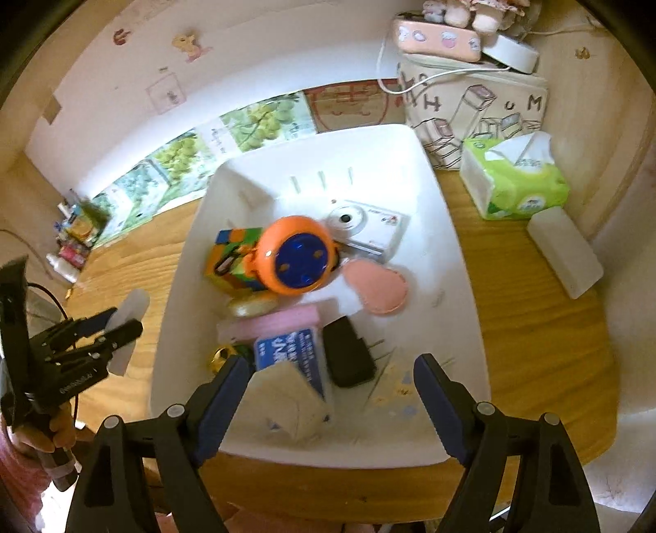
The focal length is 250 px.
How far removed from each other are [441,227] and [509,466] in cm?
23.2

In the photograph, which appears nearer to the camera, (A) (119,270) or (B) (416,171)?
(B) (416,171)

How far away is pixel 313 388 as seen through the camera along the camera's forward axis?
0.190m

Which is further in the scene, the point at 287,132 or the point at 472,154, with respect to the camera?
the point at 287,132

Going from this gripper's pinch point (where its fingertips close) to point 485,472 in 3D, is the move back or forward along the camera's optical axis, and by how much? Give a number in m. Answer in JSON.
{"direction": "back", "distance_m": 0.086}

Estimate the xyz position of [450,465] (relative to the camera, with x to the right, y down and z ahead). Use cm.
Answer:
(10.3, 15.3, 16.3)

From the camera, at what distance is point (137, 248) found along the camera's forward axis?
1.323 ft

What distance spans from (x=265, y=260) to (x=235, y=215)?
139 mm

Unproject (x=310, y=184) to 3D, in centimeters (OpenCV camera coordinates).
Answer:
(-3.0, -14.4, 32.4)

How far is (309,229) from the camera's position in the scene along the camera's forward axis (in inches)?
8.74

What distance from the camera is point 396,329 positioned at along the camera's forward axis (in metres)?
0.227

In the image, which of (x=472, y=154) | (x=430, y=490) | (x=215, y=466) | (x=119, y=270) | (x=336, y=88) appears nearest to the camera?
(x=430, y=490)

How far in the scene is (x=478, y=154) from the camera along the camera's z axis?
0.756 feet

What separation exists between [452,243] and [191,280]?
0.773 ft

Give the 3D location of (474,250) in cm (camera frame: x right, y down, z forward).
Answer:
(15.8, -4.4, 24.7)

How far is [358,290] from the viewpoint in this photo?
0.791ft

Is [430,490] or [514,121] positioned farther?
[514,121]

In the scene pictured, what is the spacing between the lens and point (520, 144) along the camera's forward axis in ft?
0.624

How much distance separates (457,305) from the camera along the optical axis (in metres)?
0.168

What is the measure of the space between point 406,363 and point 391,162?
0.239m

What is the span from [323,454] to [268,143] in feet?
1.621

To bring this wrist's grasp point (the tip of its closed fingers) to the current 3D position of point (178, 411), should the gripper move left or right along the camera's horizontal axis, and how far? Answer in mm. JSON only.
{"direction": "left", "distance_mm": 53}

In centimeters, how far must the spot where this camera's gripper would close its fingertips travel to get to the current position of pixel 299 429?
6.8

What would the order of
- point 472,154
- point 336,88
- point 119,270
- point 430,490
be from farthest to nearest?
1. point 119,270
2. point 336,88
3. point 472,154
4. point 430,490

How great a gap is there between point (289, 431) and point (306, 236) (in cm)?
16.0

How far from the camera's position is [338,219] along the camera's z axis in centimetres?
27.3

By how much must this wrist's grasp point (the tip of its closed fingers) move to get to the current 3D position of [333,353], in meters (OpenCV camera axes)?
(0.000, 0.017, 0.081)
